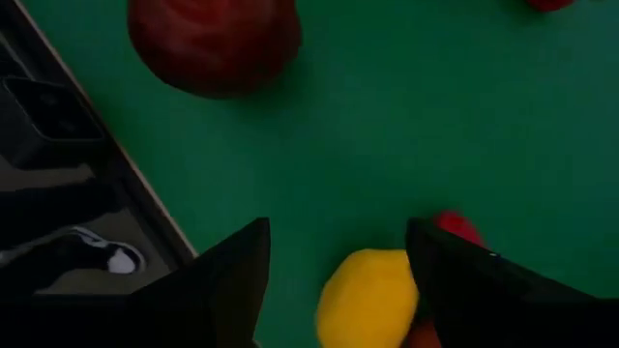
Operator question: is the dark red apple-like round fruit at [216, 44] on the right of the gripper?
no
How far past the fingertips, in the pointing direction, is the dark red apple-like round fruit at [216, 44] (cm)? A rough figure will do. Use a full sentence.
The forward offset of the dark red apple-like round fruit at [216, 44] from the gripper's fingertips along the approach axis is 4 cm.
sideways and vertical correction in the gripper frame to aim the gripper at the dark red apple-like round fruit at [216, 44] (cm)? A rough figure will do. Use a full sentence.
The alignment correction needed for the dark red apple-like round fruit at [216, 44] in the gripper frame is 5 cm left and 6 cm up.
